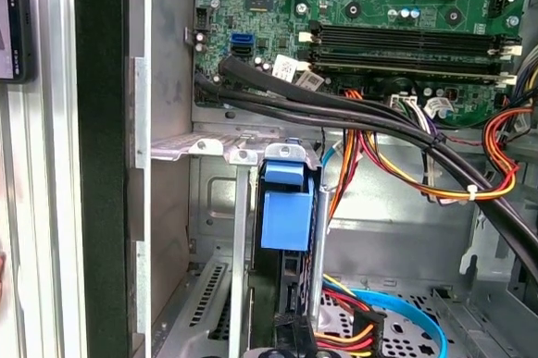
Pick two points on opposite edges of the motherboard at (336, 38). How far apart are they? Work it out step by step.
Real size ≈ 23.9 cm
Edges: (193, 38), (519, 38)
Size in pixels = 519 − 193 = 326 px
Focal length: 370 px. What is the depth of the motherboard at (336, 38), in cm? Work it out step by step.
Depth = focal length × real size ÷ size in pixels = 370 × 23.9 ÷ 326 = 27.1 cm
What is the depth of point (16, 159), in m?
0.331
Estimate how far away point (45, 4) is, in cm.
30.3
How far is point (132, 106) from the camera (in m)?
0.146
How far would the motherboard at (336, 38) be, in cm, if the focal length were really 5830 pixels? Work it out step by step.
Depth = focal length × real size ÷ size in pixels = 5830 × 23.9 ÷ 326 = 427.4 cm
